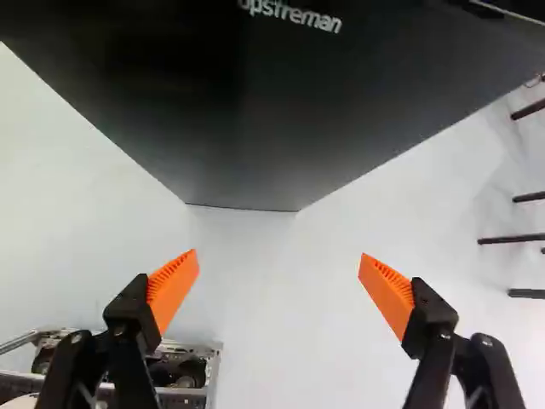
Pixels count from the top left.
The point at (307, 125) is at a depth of 10.4 in.
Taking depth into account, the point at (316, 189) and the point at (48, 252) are 35.3 in apart.
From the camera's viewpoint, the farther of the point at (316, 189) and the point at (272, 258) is the point at (272, 258).
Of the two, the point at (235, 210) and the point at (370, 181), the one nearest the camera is the point at (235, 210).
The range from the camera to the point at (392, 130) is 10.5 in.
